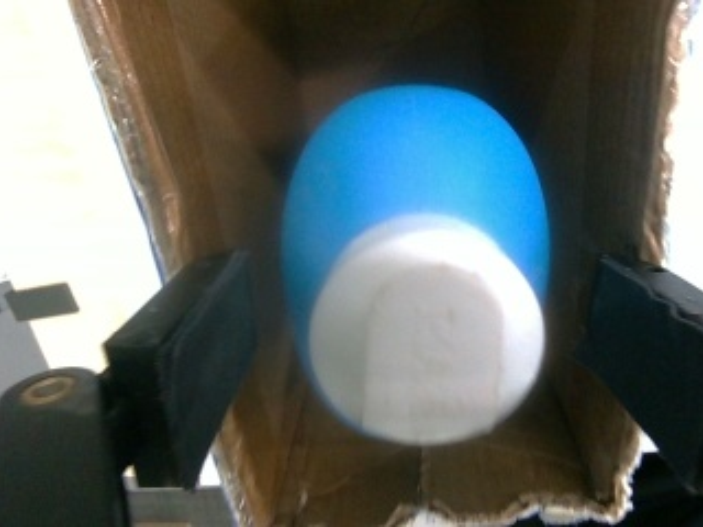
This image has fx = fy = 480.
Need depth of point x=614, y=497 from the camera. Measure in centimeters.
11 cm

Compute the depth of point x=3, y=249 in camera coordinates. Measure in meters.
0.31 m

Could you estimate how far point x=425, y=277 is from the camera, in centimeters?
5 cm

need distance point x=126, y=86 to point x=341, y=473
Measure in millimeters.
114 mm

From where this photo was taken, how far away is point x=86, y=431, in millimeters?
56 mm

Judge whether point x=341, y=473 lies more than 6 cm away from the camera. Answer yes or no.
yes

